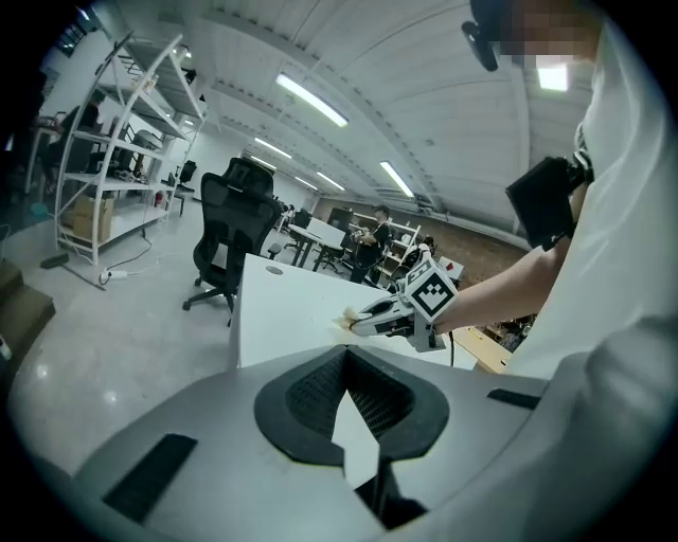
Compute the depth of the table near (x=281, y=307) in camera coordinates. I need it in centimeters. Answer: Approximately 31.9 cm.
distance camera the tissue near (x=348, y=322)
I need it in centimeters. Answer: 30.1 cm.
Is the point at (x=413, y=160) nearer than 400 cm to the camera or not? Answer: yes
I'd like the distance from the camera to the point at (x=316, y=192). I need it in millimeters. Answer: Roughly 5594 mm from the viewpoint.
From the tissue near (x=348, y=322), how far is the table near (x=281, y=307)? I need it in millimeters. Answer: Estimated: 142 mm.
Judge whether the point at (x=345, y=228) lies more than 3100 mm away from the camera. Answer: yes
